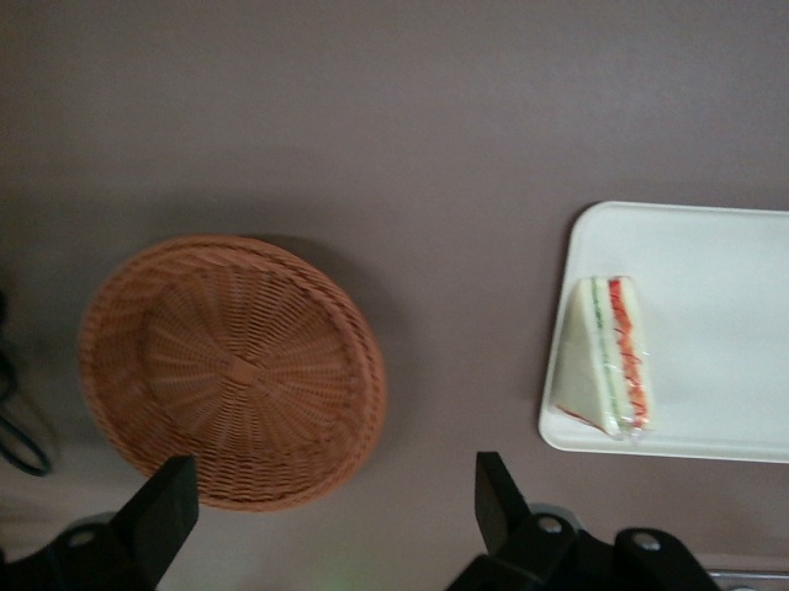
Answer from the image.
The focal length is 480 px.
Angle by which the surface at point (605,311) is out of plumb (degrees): 35
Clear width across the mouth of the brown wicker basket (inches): 10.7
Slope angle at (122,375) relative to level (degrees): 57
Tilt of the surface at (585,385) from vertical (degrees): 5
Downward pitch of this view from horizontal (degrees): 72
